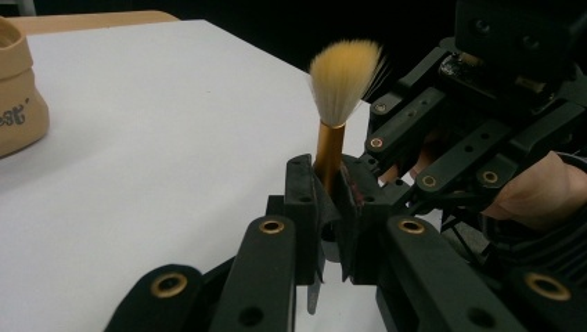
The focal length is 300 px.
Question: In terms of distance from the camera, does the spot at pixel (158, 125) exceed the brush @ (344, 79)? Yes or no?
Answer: Yes

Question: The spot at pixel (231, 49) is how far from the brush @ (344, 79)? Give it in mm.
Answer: 461 mm

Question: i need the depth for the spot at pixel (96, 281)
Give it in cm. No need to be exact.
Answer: 17 cm

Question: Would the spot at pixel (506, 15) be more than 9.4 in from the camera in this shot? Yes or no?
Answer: No

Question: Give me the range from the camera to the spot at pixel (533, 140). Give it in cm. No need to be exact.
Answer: 12 cm

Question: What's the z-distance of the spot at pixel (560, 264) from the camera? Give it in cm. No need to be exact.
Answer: 19 cm

